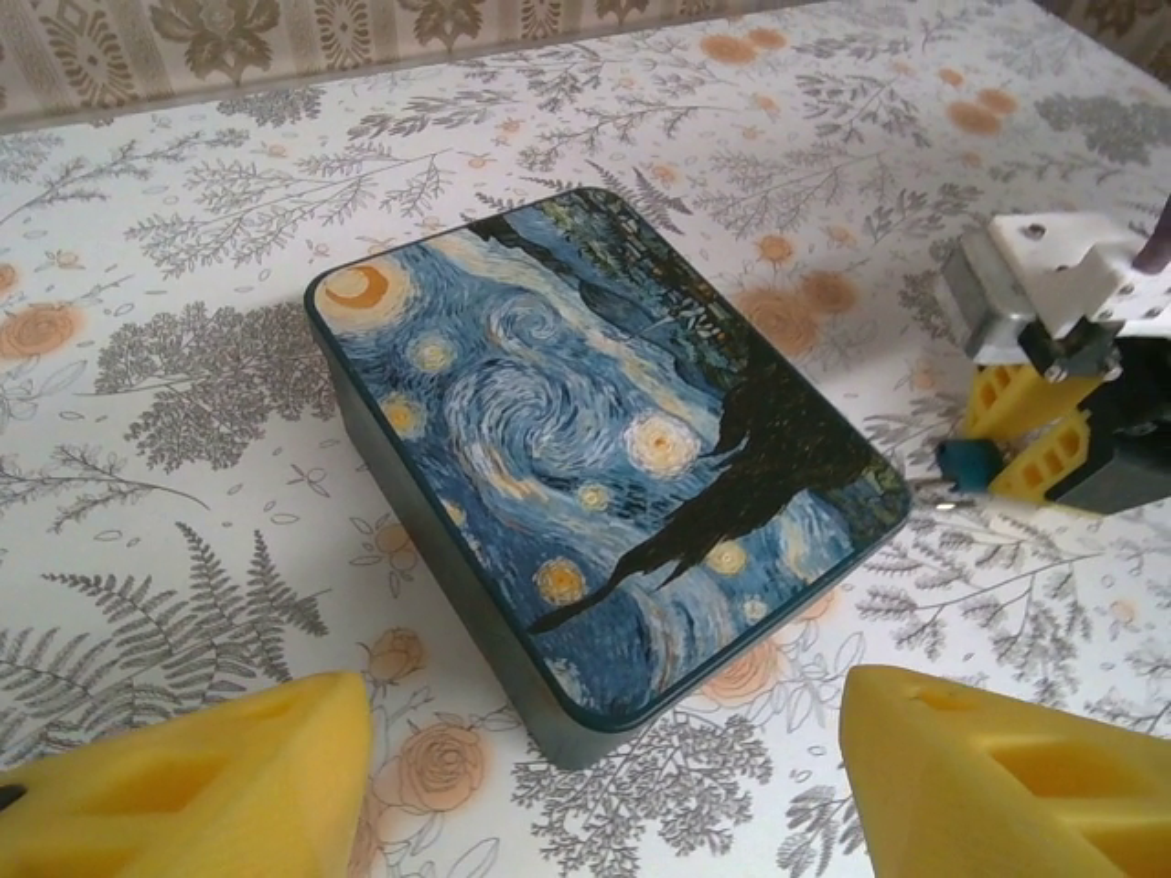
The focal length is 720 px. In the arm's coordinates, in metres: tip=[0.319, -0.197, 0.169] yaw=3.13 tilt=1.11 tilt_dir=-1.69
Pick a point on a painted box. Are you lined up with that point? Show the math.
Painted box: at (604, 474)
Going straight down, the gripper lands at: (487, 856)
Error right in the image ≈ 0.019 m
Error up in the image ≈ 0.090 m
Image right, in the arm's axes = (cos(yaw), sin(yaw)) = (cos(3.13), sin(3.13)) = (-1.000, 0.012)
Image up, in the arm's axes = (-sin(yaw), cos(yaw)) = (-0.012, -1.000)
Move = error right × image right + error up × image up = 0.019 × (-1.000, 0.012) + 0.090 × (-0.012, -1.000) = (-0.020, -0.090) m
Goal = tip + move = (0.319, -0.197) + (-0.020, -0.090) = (0.299, -0.287) m
Length of the move = √((-0.020)² + (-0.090)²) = 0.092 m
Lined up (within 0.02 m)? 0.092 ≥ 0.02, so no
